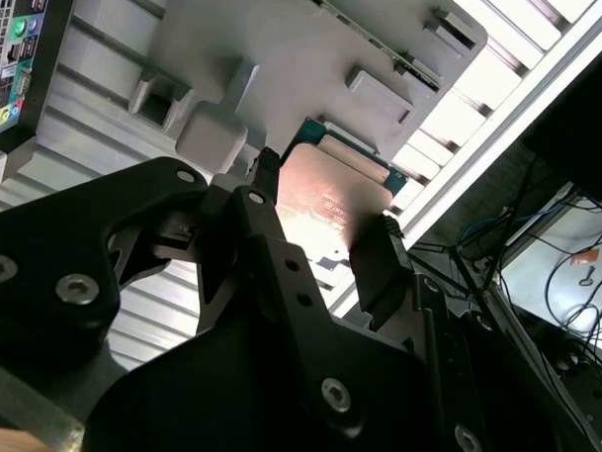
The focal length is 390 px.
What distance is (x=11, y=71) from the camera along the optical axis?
0.882ft

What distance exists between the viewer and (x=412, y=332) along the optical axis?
0.325 feet

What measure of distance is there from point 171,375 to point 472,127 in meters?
0.351

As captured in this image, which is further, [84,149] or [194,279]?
[194,279]

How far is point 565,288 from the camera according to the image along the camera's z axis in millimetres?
1405

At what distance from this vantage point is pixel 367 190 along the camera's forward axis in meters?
0.143

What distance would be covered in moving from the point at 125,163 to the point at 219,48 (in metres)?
0.139

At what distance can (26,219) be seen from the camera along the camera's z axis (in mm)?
70

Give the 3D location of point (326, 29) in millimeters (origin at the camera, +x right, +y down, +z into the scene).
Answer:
(19, -148, 294)

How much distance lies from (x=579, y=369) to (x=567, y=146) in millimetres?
1153

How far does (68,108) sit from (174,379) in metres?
0.344

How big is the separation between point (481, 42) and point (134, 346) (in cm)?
49.5

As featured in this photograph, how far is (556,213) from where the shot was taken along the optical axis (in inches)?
48.13

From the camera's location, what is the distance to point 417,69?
28.9 cm

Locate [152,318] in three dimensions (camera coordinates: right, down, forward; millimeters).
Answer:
(-179, 113, 470)

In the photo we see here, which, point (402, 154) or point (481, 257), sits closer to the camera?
point (402, 154)

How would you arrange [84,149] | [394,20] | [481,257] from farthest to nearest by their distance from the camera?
[481,257]
[84,149]
[394,20]

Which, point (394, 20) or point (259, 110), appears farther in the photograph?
point (259, 110)

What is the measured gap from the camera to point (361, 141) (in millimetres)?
339

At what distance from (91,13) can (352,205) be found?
27.3cm

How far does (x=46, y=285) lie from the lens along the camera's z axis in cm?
6.1

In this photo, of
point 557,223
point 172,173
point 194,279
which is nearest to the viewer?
point 172,173

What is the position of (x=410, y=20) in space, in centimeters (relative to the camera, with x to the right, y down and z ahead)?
(8.2, -15.3, 29.2)
